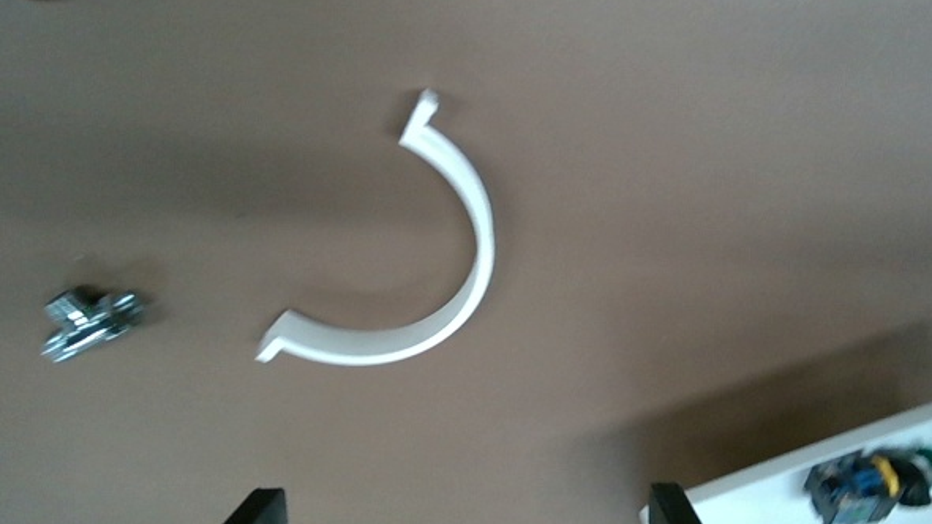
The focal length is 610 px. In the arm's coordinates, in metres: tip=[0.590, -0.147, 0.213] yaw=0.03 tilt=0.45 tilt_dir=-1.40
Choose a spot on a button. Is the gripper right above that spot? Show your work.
Button: pixel (877, 482)
Going straight down, the gripper lands at: (464, 195)
Error right in the picture ≈ 0.274 m
Error up in the picture ≈ -0.208 m
Picture right, in the arm's axes = (cos(yaw), sin(yaw)) = (cos(0.03), sin(0.03)) = (1.000, 0.030)
Picture up, in the arm's axes = (-sin(yaw), cos(yaw)) = (-0.030, 1.000)
Move = error right · picture right + error up · picture up = 0.274 · (1.000, 0.030) + (-0.208) · (-0.030, 1.000) = (0.280, -0.200) m
Target = tip + move = (0.590, -0.147) + (0.280, -0.200) = (0.870, -0.347) m
Length of the move = √(0.280² + (-0.200)²) = 0.344 m
Lined up (within 0.02 m)? 0.344 ≥ 0.02, so no
